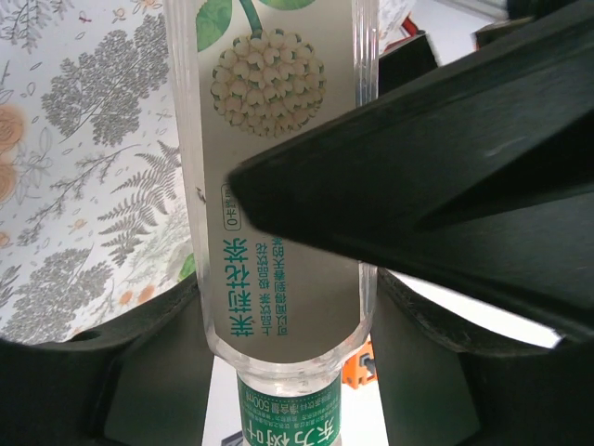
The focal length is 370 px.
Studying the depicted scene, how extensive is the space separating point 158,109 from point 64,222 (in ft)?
0.437

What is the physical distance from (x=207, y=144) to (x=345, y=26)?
0.150ft

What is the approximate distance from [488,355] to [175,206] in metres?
0.444

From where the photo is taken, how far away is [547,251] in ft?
0.215

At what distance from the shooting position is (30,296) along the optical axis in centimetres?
33.4

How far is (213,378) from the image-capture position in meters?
0.778

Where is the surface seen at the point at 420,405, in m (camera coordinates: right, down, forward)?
(0.026, 0.039, 0.076)

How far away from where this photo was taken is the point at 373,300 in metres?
0.118

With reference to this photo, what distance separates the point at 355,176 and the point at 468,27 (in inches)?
37.58

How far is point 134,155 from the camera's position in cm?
35.1

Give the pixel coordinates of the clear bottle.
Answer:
[288, 321]

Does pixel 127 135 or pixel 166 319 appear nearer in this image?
pixel 166 319

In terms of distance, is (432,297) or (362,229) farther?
(432,297)

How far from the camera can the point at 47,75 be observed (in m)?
0.246

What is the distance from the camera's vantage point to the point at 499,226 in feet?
0.219

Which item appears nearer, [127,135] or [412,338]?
[412,338]

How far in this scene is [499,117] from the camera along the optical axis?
0.202 ft

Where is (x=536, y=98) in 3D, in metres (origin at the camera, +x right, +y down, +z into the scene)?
(0.039, -0.020, 0.059)
